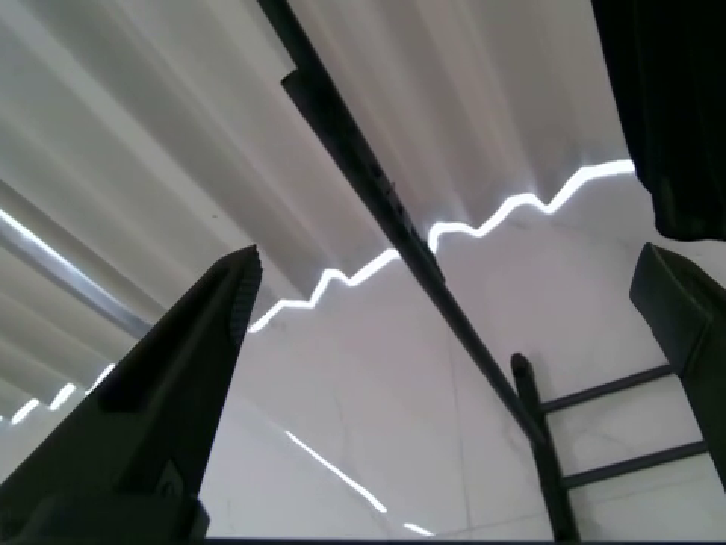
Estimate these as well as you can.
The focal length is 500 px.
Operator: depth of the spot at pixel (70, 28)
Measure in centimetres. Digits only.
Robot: 89.4
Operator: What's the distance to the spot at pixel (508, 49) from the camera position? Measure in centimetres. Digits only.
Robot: 90.0
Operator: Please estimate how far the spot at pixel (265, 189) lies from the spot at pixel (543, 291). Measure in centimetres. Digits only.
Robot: 65.0
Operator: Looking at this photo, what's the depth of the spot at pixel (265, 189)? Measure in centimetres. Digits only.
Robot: 113.1
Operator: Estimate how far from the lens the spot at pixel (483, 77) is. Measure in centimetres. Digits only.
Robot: 94.0
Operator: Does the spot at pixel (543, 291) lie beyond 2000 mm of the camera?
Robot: nope
